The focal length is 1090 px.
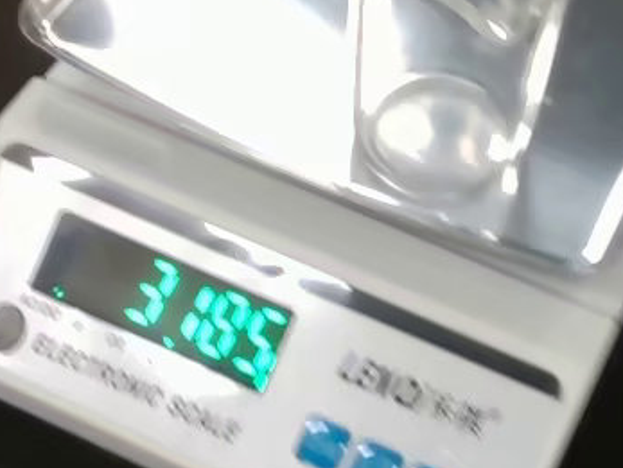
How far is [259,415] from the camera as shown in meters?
0.306

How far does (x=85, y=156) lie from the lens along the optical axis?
0.327m

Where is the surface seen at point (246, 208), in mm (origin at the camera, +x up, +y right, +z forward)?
(7, -18, 316)

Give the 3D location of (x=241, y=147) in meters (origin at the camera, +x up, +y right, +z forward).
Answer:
(0.024, -0.020, 0.315)

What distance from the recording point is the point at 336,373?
302mm

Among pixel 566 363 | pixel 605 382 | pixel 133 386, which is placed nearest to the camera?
pixel 566 363

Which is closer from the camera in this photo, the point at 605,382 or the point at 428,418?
the point at 428,418

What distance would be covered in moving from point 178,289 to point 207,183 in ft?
0.104

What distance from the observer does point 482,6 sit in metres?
0.342

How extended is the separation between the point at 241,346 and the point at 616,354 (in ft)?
0.413

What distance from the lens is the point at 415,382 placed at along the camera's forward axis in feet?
0.974

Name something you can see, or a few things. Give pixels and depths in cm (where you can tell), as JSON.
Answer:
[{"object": "balance", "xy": [257, 416], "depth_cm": 30.5}, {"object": "beaker", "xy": [462, 76]}]

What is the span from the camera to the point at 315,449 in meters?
0.300

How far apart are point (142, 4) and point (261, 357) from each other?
0.114 m

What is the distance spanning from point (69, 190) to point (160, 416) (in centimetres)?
7.2

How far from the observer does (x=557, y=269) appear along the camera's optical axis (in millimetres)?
304

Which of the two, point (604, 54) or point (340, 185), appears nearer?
point (340, 185)

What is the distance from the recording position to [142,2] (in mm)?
339
